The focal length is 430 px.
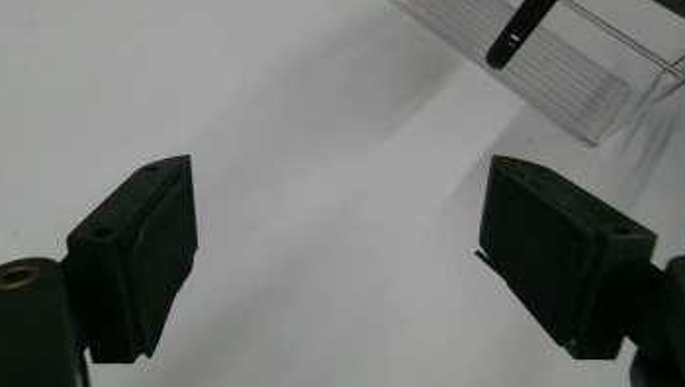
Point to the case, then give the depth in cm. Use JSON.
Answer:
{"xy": [533, 8], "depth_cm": 18.5}

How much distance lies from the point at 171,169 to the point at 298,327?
5.22 inches

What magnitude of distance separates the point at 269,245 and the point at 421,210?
3.64 inches

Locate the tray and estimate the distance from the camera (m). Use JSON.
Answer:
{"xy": [584, 75], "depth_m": 0.352}

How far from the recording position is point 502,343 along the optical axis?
0.23 meters

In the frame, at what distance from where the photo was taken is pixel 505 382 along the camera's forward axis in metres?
0.22

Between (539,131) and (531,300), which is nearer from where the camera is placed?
(531,300)

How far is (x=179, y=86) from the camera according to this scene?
9.87 inches

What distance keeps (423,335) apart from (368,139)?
4.68 inches

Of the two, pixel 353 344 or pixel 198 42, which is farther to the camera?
pixel 198 42

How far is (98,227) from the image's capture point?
0.224 feet

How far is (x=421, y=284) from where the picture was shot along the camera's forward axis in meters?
0.23

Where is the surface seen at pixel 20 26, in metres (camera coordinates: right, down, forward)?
(-0.197, -0.102, 0.243)

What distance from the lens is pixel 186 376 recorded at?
0.18 meters

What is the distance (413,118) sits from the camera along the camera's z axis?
28.7 cm

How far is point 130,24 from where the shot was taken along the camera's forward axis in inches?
10.42

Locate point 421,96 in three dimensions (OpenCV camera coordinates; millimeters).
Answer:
(54, -67, 298)

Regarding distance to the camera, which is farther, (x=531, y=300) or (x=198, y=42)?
(x=198, y=42)

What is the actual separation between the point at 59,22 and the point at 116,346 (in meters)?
0.26
